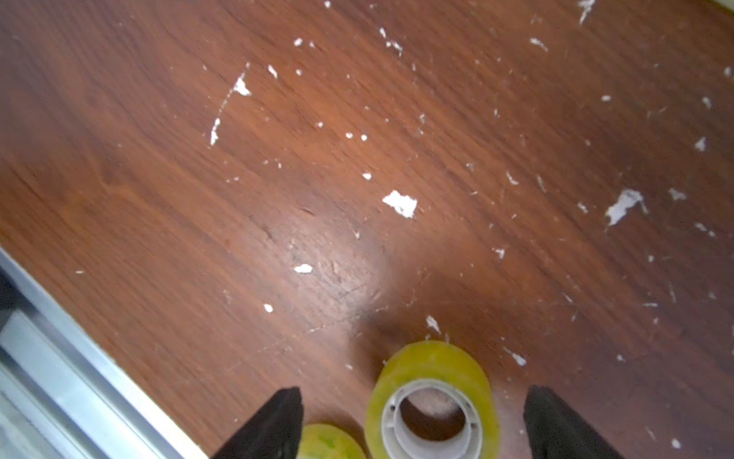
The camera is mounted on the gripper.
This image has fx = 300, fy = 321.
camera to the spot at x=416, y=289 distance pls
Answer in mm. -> 123
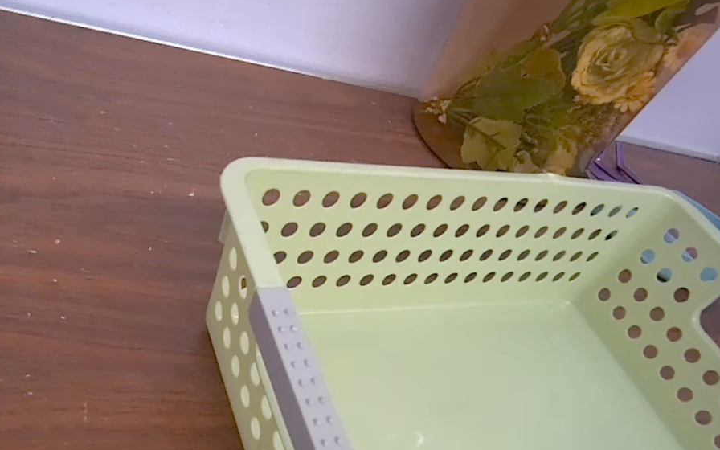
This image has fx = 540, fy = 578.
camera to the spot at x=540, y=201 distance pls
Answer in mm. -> 351
